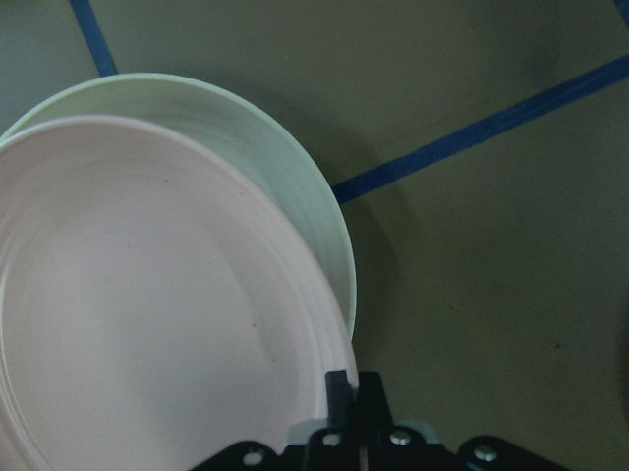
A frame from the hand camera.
### How far off is pixel x=314, y=200 from whoever took this picture? No need to be exact.
21 centimeters.

### how far pixel x=34, y=52 from pixel x=221, y=17
No need to be exact.
11 centimeters.

### the depth at pixel x=31, y=263? No need to be exact.
23 centimeters.

### Does pixel x=416, y=106 sit beyond the 10 centimeters mark from the camera?
Yes.

